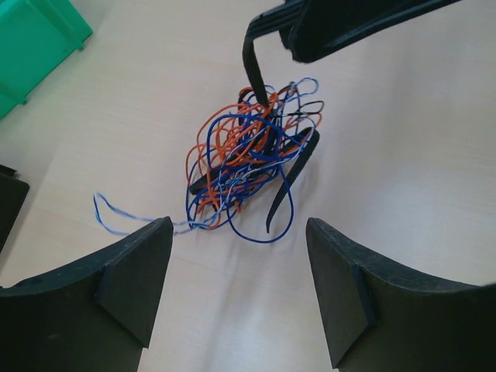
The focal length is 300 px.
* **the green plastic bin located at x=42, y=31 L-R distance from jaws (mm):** 207 left
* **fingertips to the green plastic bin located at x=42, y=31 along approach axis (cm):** 24.1
